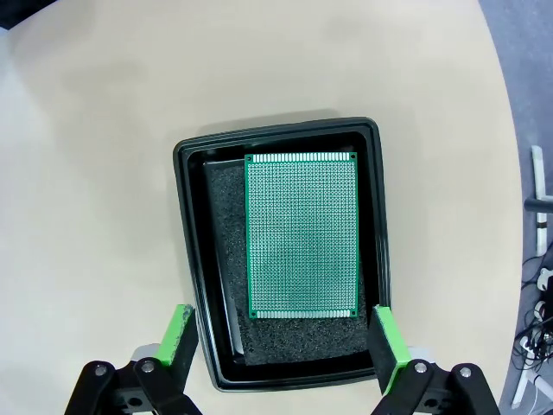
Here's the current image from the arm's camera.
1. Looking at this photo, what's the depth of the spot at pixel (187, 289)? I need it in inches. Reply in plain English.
The estimated depth of the spot at pixel (187, 289) from the camera is 9.7 inches.
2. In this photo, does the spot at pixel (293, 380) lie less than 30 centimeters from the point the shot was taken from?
Yes
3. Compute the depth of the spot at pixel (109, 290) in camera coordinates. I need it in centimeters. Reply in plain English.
The camera is separated from the spot at pixel (109, 290) by 25.1 centimeters.
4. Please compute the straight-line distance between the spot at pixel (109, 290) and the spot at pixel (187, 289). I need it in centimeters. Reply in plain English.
The Euclidean distance from the spot at pixel (109, 290) to the spot at pixel (187, 289) measures 8.0 centimeters.
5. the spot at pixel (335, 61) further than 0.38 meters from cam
No
